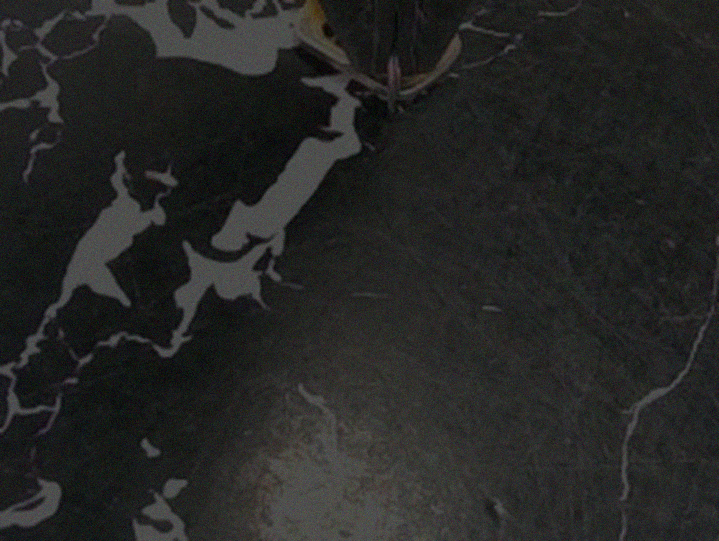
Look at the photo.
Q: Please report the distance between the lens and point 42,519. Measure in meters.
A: 0.115 metres.
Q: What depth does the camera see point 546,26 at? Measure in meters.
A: 0.173 metres.
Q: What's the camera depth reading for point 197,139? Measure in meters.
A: 0.143 metres.
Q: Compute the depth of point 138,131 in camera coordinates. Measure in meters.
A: 0.141 metres.
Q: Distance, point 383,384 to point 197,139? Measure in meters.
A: 0.044 metres.
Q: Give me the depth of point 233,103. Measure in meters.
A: 0.148 metres.
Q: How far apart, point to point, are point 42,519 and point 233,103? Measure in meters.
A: 0.064 metres.
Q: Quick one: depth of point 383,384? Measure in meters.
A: 0.134 metres.
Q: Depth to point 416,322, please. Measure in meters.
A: 0.139 metres.
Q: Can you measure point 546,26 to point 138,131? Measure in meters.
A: 0.075 metres.
